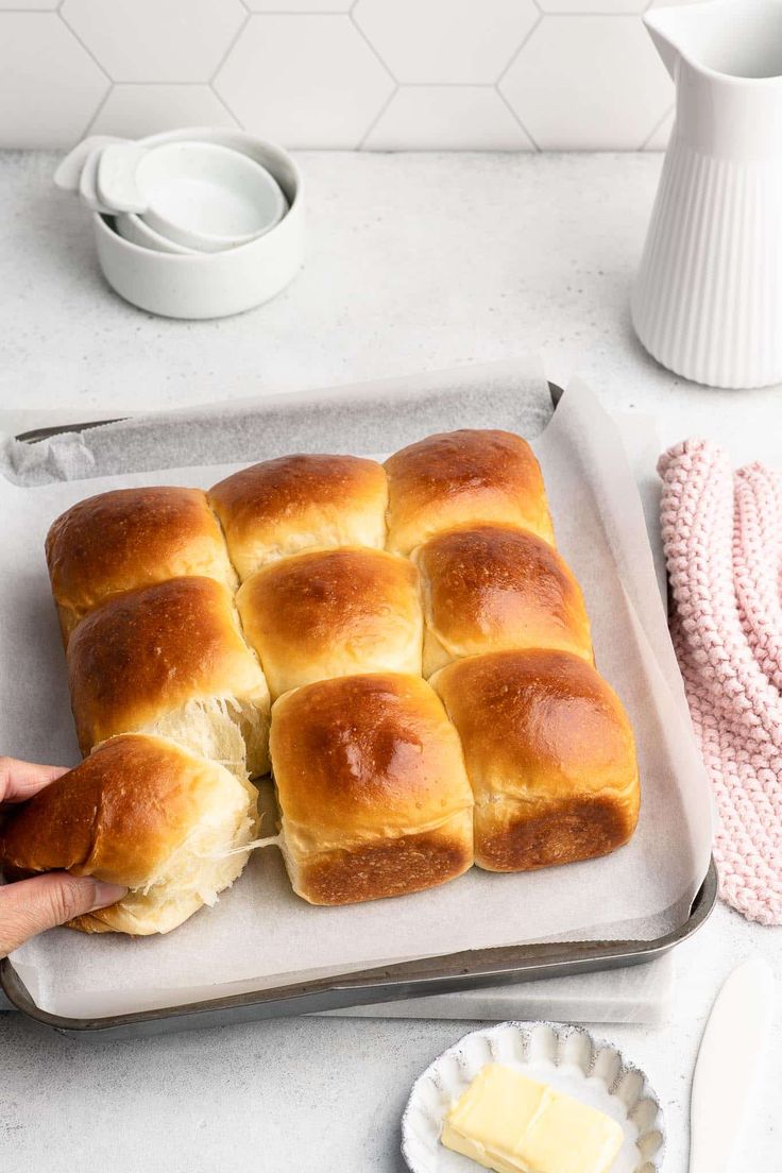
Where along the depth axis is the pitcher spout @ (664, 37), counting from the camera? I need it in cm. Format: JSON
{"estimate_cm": 87.9}
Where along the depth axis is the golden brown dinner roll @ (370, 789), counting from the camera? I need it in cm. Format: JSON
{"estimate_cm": 75.3}
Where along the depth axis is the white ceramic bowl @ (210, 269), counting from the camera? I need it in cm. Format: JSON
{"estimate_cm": 97.7}
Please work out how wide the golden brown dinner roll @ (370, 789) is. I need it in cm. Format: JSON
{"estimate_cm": 7.2}
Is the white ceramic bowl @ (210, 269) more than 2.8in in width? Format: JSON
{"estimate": true}
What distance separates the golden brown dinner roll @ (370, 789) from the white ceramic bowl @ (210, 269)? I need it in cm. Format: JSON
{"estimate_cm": 33.4}
